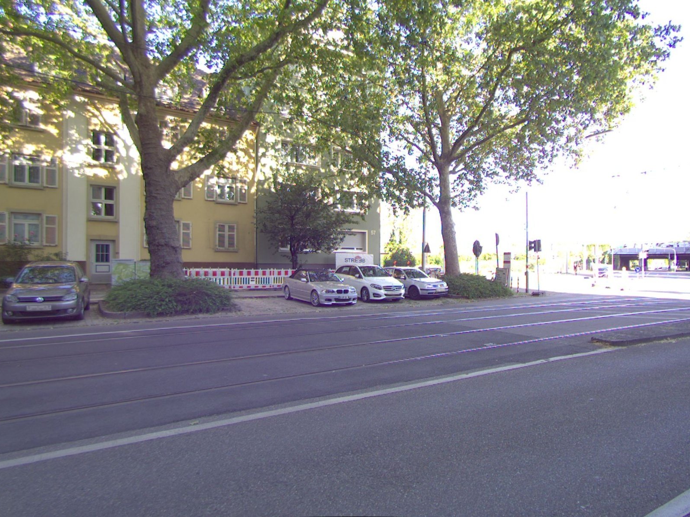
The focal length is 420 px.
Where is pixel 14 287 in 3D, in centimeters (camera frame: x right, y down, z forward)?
(-851, 72, 1115)

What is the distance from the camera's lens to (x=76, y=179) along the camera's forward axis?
2311cm

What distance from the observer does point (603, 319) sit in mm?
10729

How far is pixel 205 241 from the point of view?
1056 inches

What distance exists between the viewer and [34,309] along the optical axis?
1106cm

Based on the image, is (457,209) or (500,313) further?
(457,209)

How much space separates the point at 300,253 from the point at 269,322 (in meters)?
19.6

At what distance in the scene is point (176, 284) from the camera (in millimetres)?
13847

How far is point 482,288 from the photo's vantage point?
20.4 metres

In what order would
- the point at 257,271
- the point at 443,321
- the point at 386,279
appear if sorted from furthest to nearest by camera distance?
the point at 257,271 → the point at 386,279 → the point at 443,321

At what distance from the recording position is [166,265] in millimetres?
14438

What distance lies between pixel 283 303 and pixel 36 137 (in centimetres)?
1683

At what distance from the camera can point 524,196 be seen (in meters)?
24.2

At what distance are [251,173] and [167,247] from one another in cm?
1478

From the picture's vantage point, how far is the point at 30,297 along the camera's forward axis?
11.0m

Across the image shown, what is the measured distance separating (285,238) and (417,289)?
9.38 meters

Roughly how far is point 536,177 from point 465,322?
19101 millimetres

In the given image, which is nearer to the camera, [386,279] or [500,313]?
[500,313]

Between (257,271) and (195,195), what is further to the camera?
(195,195)

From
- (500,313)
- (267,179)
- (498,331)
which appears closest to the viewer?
(498,331)

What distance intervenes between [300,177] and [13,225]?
1544 centimetres

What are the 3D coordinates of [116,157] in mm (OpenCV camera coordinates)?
(-12752, -5444, 24111)

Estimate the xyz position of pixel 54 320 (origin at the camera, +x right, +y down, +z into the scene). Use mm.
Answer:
(-7772, 1597, 11574)
